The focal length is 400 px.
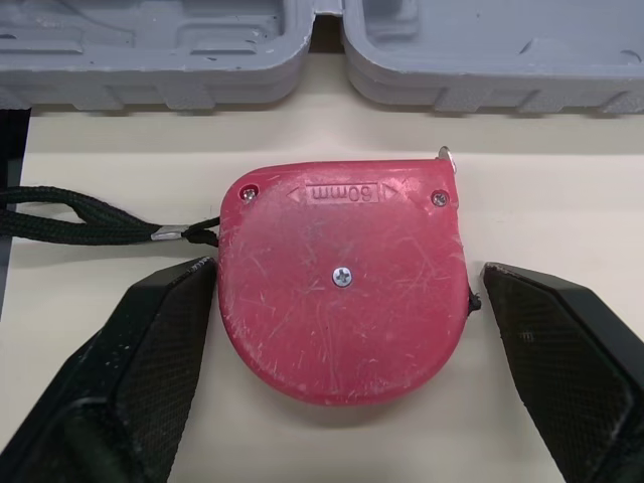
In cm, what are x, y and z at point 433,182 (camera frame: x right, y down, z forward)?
(2.5, -1.4, 9.0)

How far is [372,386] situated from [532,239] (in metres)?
0.06

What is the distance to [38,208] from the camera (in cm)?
10.3

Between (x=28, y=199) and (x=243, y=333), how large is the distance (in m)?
0.07

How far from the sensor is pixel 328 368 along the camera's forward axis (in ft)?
0.26

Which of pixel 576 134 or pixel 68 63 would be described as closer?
pixel 68 63

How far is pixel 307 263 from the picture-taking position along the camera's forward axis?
0.274ft

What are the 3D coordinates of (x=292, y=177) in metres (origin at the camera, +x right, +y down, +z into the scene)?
(-0.007, -0.015, 0.089)

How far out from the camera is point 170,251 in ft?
0.34

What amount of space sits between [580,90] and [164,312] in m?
0.12

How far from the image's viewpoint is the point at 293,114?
0.370 ft

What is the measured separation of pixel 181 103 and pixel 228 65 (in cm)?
1.9

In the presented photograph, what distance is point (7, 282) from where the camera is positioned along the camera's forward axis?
0.10m

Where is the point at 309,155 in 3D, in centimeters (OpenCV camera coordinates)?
(-0.4, -2.5, 11.1)

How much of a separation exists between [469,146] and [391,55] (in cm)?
3.5

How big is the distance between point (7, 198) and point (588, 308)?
0.13 meters

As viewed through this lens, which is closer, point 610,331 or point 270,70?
point 610,331

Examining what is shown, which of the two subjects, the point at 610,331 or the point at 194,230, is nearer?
the point at 610,331

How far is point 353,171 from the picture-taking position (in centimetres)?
8.9

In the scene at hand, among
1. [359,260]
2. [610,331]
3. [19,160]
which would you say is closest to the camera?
[610,331]

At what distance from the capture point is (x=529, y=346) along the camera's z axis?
81mm

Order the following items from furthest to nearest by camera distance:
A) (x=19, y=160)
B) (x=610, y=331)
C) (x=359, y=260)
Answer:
(x=19, y=160), (x=359, y=260), (x=610, y=331)

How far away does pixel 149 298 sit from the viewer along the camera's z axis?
0.228 ft
